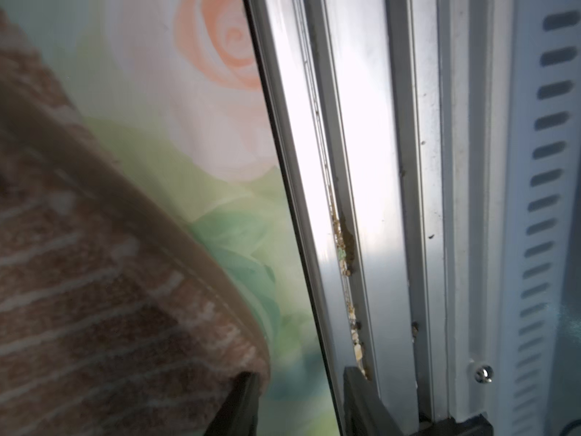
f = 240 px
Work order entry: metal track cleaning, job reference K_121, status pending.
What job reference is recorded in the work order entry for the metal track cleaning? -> Job reference K_121.
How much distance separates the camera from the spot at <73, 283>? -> about 7.8 cm
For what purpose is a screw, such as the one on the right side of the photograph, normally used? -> A screw is normally used to fasten parts together.
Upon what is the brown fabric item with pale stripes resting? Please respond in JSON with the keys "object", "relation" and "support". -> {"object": "brown fabric item with pale stripes", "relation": "on", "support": "floral-patterned surface"}
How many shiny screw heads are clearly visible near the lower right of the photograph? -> One shiny screw head is clearly visible.
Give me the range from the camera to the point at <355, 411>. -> about 7.3 cm
